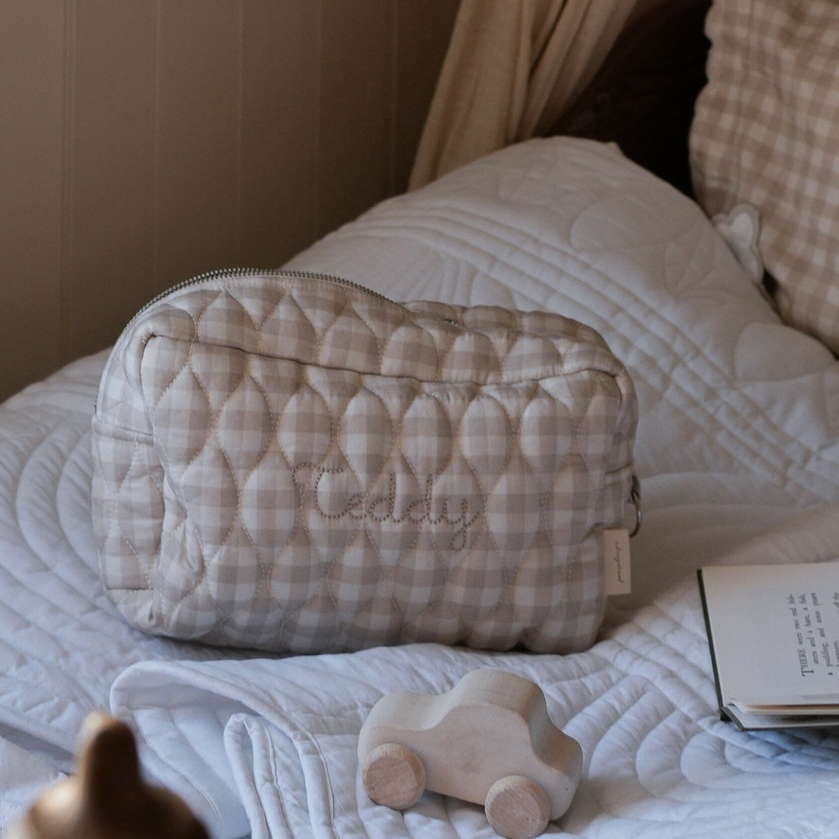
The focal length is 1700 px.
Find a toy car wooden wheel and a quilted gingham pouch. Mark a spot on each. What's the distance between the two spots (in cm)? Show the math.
Toy car wooden wheel: pixel (393, 776), depth: about 66.8 cm
Quilted gingham pouch: pixel (357, 468), depth: about 78.3 cm
Difference across the image: about 11.9 cm
Depth difference = 78.3 - 66.8 = 11.5 cm
Distance = sqrt(difference across the image^2 + depth difference^2) = sqrt(11.9^2 + 11.5^2) = 16.5 cm
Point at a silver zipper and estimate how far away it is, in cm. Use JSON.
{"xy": [251, 273], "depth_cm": 82.0}
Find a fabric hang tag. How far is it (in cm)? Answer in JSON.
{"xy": [617, 561], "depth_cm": 83.6}
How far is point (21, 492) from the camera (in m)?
0.889
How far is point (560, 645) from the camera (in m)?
0.827
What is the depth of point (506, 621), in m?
0.813
